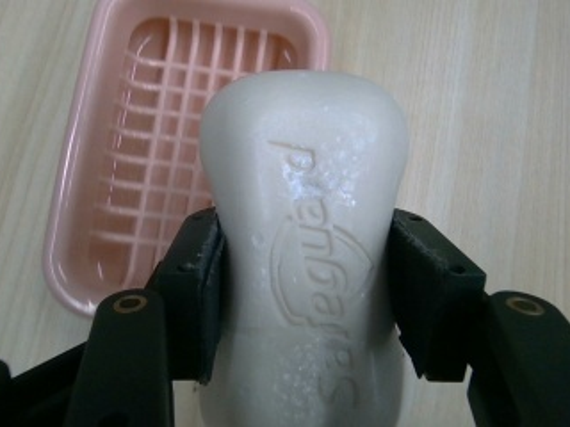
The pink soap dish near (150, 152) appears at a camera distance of 14.5 cm.
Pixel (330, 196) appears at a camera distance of 7.7 cm.
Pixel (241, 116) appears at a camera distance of 7.8 cm.
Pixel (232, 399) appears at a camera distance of 7.4 cm.
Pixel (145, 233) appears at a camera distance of 14.0 cm.
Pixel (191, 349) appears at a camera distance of 7.0 cm.
